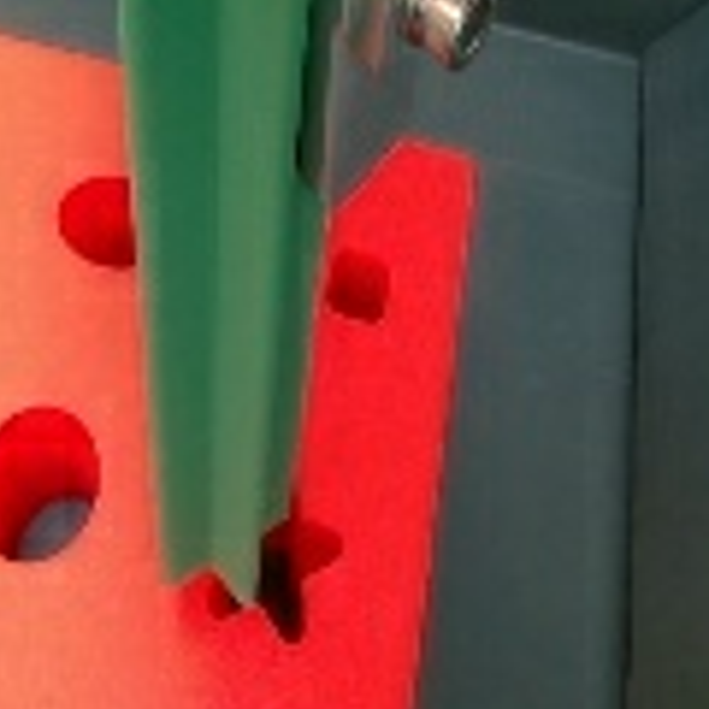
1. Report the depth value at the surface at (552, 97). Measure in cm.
38.7 centimeters
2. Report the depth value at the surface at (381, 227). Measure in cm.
29.3 centimeters
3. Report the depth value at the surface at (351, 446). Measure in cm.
26.3 centimeters
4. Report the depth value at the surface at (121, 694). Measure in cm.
23.1 centimeters
